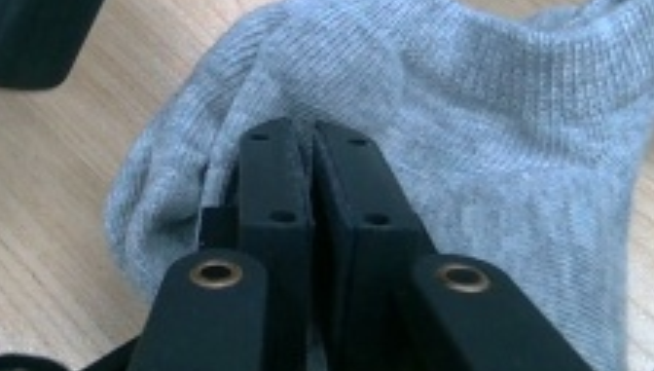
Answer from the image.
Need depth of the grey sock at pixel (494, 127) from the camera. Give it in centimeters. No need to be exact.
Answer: 9 cm
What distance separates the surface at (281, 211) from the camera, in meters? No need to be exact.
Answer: 0.08 m
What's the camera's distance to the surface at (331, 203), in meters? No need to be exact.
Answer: 0.08 m
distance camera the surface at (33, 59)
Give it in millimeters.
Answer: 82 mm
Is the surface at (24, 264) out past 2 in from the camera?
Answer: yes
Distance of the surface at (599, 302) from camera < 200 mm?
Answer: yes
